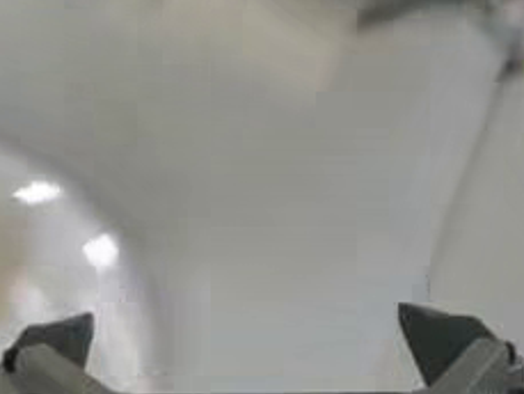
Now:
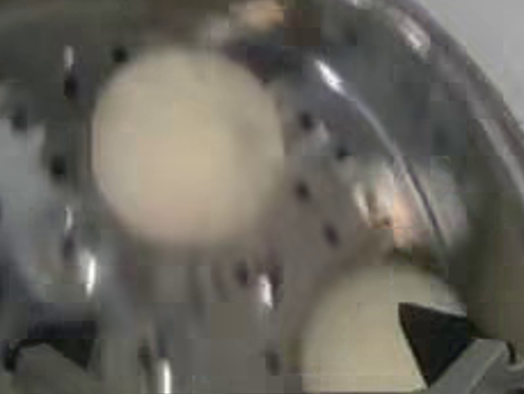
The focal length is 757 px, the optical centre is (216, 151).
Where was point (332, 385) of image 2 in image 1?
out of view
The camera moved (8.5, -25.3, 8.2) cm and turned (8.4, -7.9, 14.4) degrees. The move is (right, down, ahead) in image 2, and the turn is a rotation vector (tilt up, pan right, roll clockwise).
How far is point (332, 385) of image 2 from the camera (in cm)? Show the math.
Match in image 1: out of view, so can't triangulate
Depth ≈ 29.3 cm
